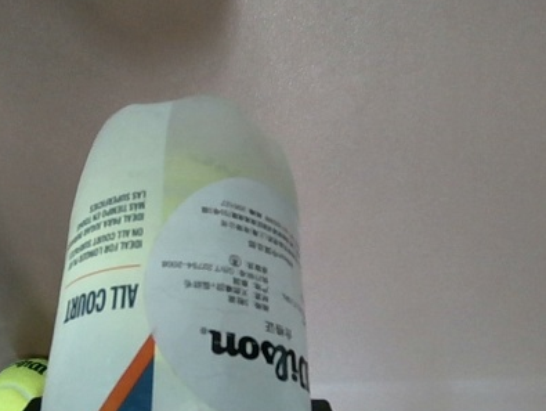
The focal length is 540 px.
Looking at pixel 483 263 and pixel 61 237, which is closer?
pixel 61 237

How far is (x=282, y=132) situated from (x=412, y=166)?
0.246 ft

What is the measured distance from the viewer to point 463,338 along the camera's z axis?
42.0cm

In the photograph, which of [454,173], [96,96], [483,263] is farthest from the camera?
[483,263]

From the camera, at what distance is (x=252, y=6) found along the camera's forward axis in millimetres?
227

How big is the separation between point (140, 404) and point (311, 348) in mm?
325

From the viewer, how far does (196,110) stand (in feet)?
0.516

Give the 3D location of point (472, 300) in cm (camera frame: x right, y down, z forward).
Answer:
(13.7, 6.7, 38.5)

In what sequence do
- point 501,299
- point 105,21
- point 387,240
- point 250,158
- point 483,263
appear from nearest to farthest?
point 250,158 → point 105,21 → point 387,240 → point 483,263 → point 501,299

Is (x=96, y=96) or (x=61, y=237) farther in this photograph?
(x=61, y=237)

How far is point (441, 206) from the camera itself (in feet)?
1.046

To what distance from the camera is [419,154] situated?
0.290 meters

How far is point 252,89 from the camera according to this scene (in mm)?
254

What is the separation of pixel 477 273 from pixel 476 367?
0.424 ft

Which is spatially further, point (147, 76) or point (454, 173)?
point (454, 173)

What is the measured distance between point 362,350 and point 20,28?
0.327 metres

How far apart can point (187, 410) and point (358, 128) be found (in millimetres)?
198

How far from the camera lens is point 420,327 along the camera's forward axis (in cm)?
40.4

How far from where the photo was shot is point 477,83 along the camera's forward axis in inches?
10.43

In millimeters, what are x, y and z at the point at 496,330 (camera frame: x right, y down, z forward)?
(166, 94, 415)

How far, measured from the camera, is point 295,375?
124mm

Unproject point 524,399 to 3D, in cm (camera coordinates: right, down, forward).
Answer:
(22.6, 17.6, 50.0)

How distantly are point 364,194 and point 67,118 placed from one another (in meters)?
0.163
